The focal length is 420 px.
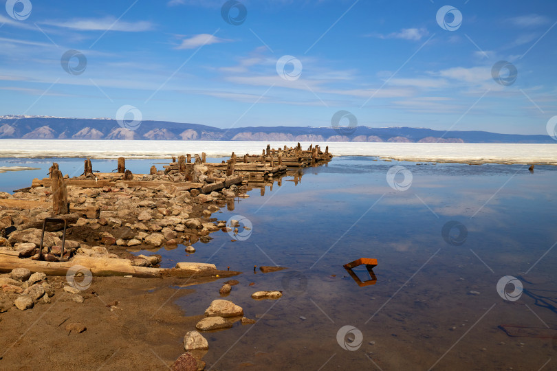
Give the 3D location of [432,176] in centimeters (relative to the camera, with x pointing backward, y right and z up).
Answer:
(-3622, 1340, 81)

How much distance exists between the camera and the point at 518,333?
265 inches

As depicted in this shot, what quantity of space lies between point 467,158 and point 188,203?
215 ft

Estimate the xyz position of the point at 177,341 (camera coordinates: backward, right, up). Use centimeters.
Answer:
(-613, -149, -231)

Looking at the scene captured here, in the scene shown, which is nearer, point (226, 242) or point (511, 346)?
point (511, 346)

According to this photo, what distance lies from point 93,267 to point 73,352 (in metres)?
3.02

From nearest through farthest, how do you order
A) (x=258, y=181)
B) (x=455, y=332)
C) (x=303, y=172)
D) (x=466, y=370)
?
(x=466, y=370) → (x=455, y=332) → (x=258, y=181) → (x=303, y=172)

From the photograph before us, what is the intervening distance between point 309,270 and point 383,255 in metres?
2.51

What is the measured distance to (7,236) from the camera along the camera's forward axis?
9.84m

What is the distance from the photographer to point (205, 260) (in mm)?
10312

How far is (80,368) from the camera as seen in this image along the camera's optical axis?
526 cm

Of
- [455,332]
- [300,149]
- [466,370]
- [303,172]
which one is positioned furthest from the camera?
[300,149]

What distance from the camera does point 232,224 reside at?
14438mm

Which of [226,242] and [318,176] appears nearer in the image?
[226,242]

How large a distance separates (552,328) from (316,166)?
43972mm

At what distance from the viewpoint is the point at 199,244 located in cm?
1191

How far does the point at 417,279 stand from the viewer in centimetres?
913

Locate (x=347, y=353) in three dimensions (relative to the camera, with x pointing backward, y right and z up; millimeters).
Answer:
(-6086, 1013, -2463)

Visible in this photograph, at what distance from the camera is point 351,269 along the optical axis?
381 inches

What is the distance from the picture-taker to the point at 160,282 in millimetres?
8578

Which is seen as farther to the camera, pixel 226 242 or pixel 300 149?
pixel 300 149

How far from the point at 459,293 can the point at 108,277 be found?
7.12 m

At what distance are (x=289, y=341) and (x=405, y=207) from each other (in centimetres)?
1341
